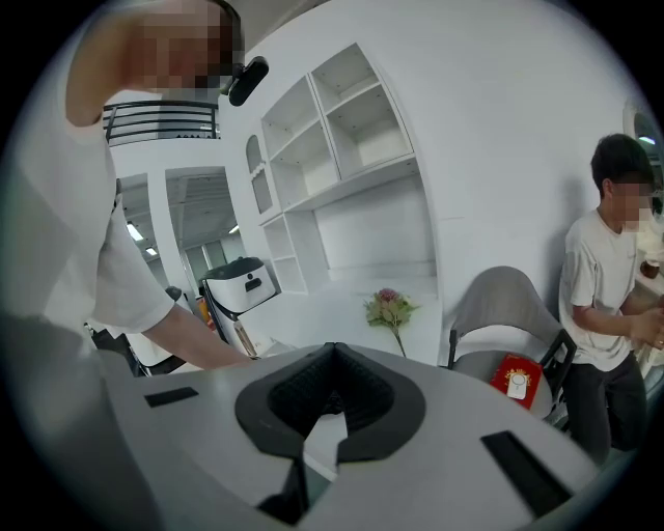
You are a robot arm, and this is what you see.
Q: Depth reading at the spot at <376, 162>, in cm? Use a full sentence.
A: In this image, the depth of the spot at <376, 162> is roughly 47.7 cm.
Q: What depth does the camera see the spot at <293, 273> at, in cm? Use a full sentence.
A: The distance from the camera to the spot at <293, 273> comes out to 113.7 cm.
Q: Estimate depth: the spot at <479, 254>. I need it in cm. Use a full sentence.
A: In camera coordinates, the spot at <479, 254> has a depth of 54.5 cm.
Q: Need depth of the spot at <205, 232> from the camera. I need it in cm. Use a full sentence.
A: From the lens, the spot at <205, 232> is about 429.9 cm away.
